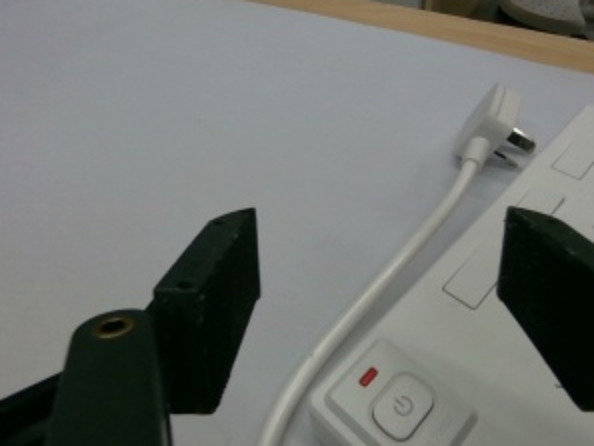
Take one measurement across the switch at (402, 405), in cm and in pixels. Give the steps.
Actual span ≈ 1.3 cm
Edges: (384, 392), (422, 421)
Span in pixels = √((422 - 384)² + (421 - 392)²) = 48 px
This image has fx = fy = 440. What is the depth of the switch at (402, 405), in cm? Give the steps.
Depth = focal length × actual span / span in pixels = 440 × 1.3 / 48 = 11.9 cm
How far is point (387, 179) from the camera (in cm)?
23.7
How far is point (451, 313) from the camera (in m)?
0.151
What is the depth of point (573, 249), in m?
0.078
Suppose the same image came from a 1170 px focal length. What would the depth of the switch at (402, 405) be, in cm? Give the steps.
Depth = focal length × actual span / span in pixels = 1170 × 1.3 / 48 = 31.7 cm
